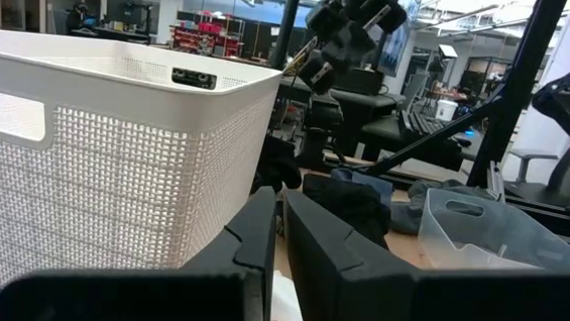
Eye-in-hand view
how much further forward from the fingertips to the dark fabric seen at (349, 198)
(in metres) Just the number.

0.329

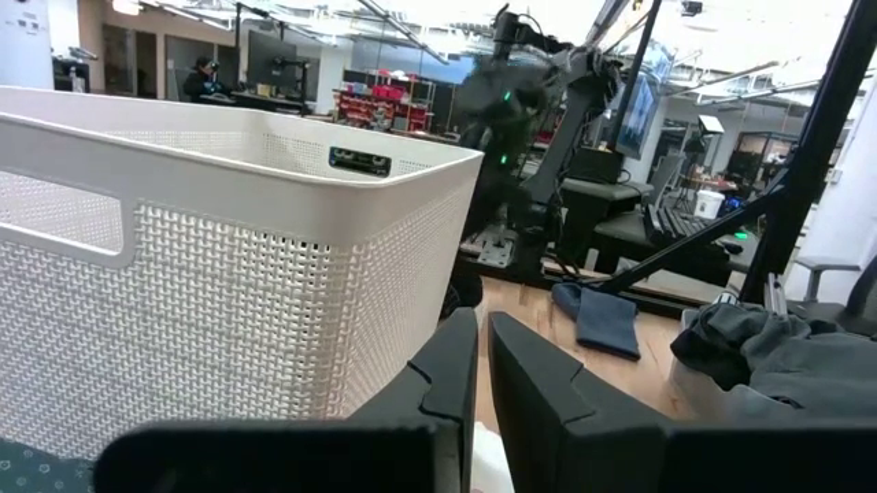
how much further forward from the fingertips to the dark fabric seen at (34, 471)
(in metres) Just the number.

0.081

